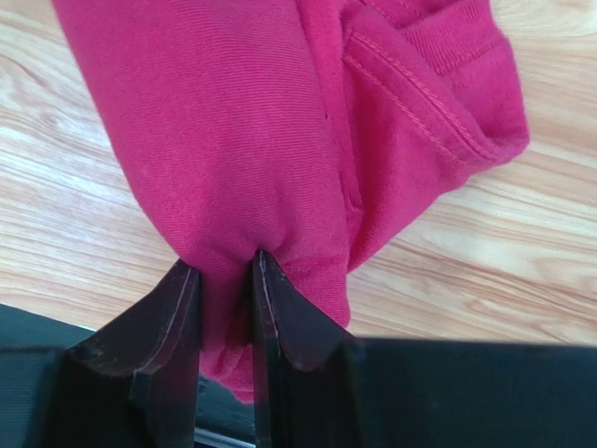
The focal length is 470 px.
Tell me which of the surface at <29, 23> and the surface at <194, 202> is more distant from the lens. The surface at <29, 23> is further.
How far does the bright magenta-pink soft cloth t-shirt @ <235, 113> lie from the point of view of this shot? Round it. Roughly 12 centimeters.
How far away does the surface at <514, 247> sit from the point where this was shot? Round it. Somewhere near 20 centimeters.
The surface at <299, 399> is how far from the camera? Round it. Close to 5 centimeters.
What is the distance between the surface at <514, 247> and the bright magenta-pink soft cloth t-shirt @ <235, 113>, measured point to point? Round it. I get 13 centimeters.
